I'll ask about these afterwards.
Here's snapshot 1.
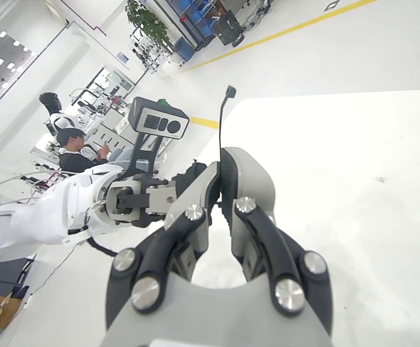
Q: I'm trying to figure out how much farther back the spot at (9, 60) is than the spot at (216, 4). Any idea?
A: 1.4 m
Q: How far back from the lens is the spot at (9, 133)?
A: 4.8 m
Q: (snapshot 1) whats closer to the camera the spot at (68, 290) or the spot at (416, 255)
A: The spot at (416, 255)
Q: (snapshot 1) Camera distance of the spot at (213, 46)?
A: 3.9 m
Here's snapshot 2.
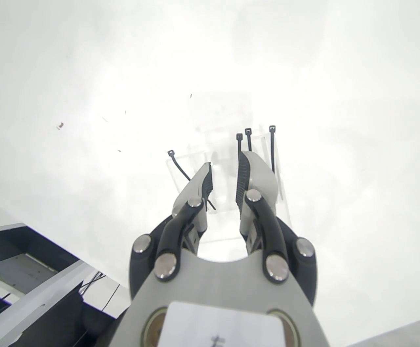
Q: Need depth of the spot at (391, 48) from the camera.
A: 0.1 m
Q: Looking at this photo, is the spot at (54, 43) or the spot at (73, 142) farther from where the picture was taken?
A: The spot at (73, 142)
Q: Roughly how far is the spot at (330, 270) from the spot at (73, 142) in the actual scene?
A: 0.4 m
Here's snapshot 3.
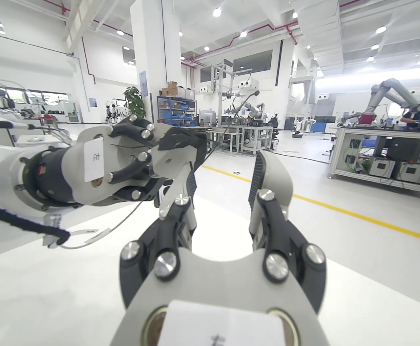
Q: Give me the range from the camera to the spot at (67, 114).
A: 5.1 m
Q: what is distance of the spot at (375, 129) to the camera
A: 2.4 m
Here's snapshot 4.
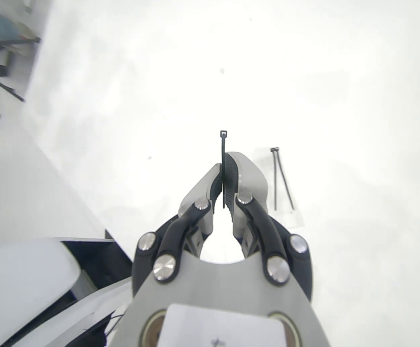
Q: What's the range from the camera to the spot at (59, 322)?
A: 0.3 m
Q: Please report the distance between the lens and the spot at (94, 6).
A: 0.3 m
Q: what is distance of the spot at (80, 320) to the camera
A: 0.4 m
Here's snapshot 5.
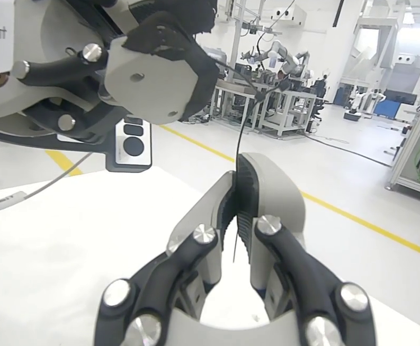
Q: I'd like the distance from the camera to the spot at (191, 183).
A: 2.1 m
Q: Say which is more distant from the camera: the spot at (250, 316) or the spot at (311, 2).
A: The spot at (311, 2)
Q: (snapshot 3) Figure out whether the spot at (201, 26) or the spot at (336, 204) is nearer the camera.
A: The spot at (336, 204)
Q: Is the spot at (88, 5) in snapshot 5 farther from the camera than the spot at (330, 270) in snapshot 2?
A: No
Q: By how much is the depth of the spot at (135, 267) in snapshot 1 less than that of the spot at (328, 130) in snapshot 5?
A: 4.7 m
